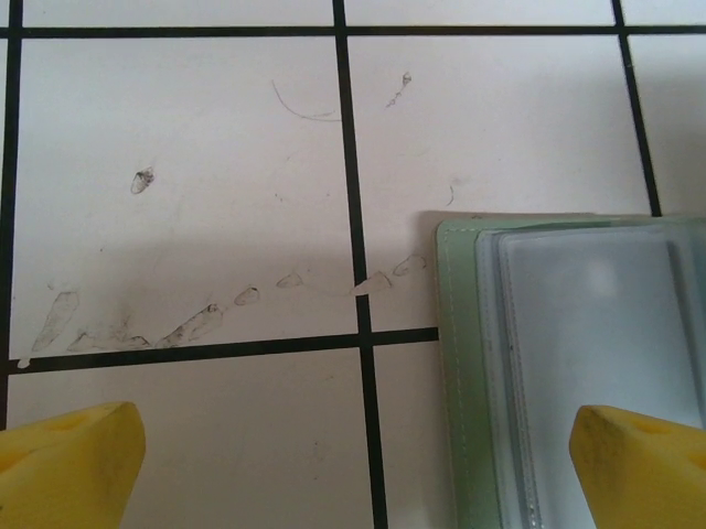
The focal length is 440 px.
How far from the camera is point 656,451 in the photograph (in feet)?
0.231

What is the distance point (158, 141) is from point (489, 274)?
10.8 centimetres

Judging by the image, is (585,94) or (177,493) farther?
(585,94)

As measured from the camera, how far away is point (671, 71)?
0.152 meters

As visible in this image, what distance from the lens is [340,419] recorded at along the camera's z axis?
4.83 inches

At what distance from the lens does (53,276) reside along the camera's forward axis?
122mm

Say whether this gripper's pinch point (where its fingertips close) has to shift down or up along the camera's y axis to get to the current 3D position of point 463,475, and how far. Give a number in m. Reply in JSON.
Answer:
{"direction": "down", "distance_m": 0.024}

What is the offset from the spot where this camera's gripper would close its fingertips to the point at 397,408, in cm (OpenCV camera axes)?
(1.2, 0.6, 3.1)

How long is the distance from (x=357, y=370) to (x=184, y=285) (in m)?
0.055

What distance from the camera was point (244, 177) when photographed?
13.1 centimetres

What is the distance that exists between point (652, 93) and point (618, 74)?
1.4 cm

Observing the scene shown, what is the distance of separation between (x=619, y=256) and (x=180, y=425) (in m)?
0.142

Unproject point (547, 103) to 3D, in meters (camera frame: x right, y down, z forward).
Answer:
(0.066, -0.055, 0.145)

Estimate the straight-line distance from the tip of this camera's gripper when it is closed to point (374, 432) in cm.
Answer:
3.2

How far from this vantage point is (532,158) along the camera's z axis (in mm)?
141

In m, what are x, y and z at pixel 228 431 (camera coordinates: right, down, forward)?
(-0.034, 0.045, 0.120)

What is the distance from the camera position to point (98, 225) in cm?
12.5

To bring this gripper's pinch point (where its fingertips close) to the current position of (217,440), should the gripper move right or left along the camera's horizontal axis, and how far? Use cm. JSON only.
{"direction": "left", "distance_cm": 3.8}

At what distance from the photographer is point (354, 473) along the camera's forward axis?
121 mm

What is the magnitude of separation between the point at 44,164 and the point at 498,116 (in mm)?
140

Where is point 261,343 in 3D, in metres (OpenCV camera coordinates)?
(-0.025, 0.022, 0.124)

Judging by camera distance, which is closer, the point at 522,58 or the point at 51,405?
the point at 51,405

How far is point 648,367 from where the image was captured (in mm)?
132

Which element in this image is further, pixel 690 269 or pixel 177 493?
pixel 690 269
